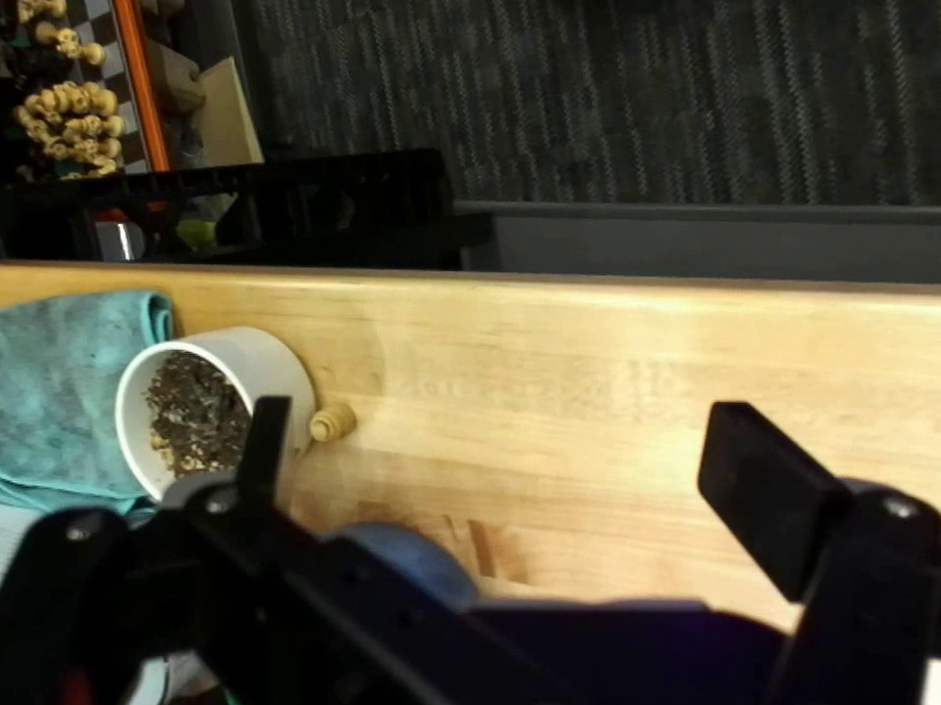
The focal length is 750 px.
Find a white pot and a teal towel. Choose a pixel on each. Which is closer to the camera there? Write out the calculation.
White pot: pixel (244, 351), depth ≈ 34.0 cm
Teal towel: pixel (12, 371), depth ≈ 43.4 cm
Comparison: 34.0 < 43.4
Answer: white pot
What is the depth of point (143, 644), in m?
0.111
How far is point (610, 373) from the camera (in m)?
0.299
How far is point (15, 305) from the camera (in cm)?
44.7
